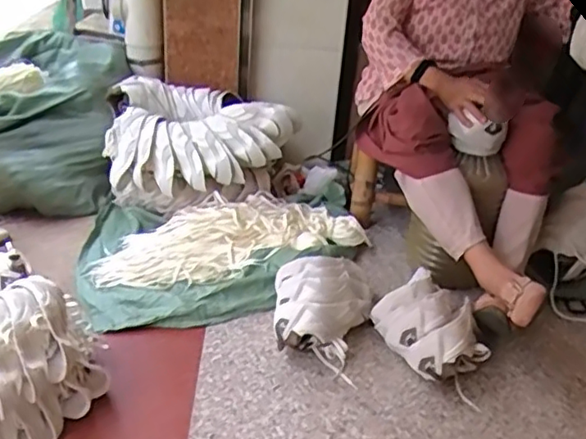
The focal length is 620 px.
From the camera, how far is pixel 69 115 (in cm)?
180.1

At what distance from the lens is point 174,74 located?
5.765 feet

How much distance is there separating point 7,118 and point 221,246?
2.436ft

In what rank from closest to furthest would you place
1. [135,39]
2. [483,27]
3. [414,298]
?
1. [414,298]
2. [483,27]
3. [135,39]

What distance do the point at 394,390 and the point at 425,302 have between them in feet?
0.585

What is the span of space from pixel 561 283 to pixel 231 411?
33.40 inches

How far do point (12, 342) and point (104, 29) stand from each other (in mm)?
1496

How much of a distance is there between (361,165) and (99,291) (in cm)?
72.6

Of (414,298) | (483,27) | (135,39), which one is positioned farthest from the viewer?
(135,39)

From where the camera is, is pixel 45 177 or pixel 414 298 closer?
pixel 414 298

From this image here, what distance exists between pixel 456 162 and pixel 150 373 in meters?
0.760

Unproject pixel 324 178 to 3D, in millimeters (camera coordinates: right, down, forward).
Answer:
(87, -113, 1705)

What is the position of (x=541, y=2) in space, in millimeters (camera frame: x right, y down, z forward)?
(616, -538, 1565)

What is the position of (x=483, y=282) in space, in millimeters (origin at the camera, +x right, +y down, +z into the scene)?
(387, 128, 1280)

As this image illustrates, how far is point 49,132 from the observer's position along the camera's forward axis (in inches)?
71.00

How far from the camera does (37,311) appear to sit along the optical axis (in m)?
1.006

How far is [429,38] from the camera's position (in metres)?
1.475

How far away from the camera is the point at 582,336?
1391 millimetres

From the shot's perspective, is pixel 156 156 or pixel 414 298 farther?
pixel 156 156

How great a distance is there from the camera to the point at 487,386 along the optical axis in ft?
4.037

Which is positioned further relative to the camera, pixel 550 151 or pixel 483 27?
pixel 483 27

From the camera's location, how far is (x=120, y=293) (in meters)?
1.388

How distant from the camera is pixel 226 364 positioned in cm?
123.7
